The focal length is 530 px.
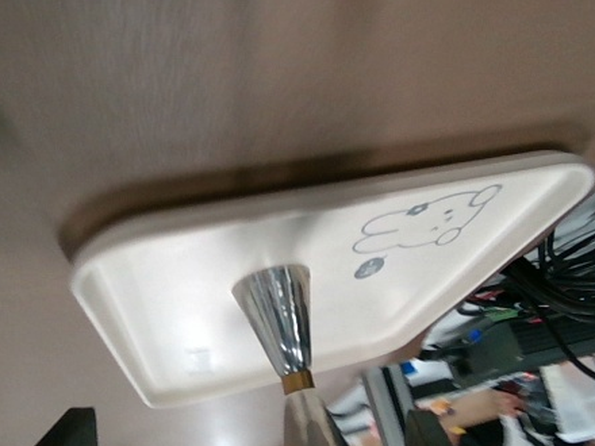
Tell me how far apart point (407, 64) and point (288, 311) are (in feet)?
0.436

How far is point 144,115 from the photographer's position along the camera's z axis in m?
0.138

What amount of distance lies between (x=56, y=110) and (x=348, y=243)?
0.496 ft

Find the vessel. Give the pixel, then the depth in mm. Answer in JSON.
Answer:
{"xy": [280, 318], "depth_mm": 242}

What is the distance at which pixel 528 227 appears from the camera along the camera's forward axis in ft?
0.889

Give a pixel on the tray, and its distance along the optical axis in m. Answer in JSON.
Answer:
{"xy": [172, 304], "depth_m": 0.254}

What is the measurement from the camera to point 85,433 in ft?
0.462

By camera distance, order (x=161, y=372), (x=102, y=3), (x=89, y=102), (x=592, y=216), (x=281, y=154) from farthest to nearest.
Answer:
(x=161, y=372)
(x=592, y=216)
(x=281, y=154)
(x=89, y=102)
(x=102, y=3)

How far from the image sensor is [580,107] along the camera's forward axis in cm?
19.8

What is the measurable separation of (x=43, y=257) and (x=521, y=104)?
0.178 meters

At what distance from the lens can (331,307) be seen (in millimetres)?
338

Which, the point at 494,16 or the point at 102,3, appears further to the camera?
the point at 494,16

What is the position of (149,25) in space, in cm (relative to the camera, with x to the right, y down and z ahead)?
(-3.2, -4.3, 11.4)

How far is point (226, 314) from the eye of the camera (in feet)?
0.953

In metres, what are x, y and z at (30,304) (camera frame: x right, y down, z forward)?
(-0.114, 0.035, 0.219)

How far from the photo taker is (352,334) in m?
0.425

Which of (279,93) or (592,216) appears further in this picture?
(592,216)

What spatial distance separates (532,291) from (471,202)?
0.503 ft

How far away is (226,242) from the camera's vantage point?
21.0 cm
